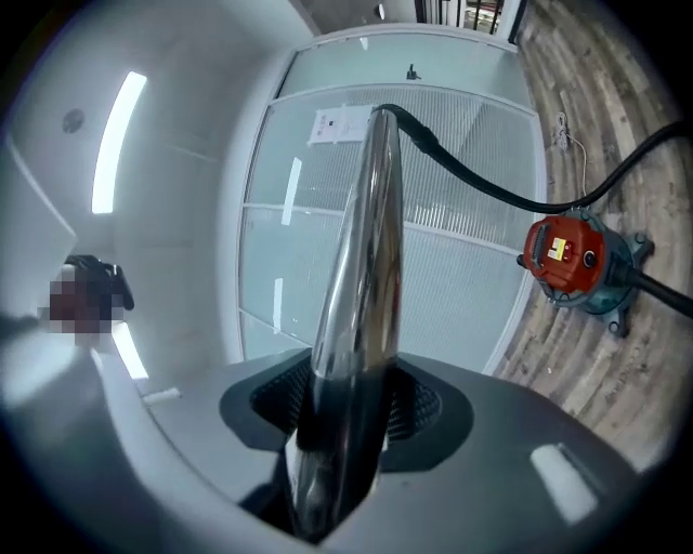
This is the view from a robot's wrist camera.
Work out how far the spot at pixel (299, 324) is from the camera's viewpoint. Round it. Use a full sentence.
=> Along the camera's viewing axis, the spot at pixel (299, 324) is 131 cm out.
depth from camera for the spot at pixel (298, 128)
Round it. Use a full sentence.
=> Looking through the camera, the spot at pixel (298, 128) is about 108 cm away.
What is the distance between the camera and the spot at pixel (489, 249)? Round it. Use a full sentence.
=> Seen from the camera, the spot at pixel (489, 249) lies at a depth of 79 cm.
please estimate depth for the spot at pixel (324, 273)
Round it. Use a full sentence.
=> As far as I can tell, the spot at pixel (324, 273) is 116 cm from the camera.
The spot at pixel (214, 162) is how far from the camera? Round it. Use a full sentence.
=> Seen from the camera, the spot at pixel (214, 162) lies at a depth of 148 cm.
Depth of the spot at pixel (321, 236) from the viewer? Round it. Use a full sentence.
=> Seen from the camera, the spot at pixel (321, 236) lies at a depth of 113 cm.
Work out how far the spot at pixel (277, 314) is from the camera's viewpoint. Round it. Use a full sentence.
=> The spot at pixel (277, 314) is at a depth of 138 cm.
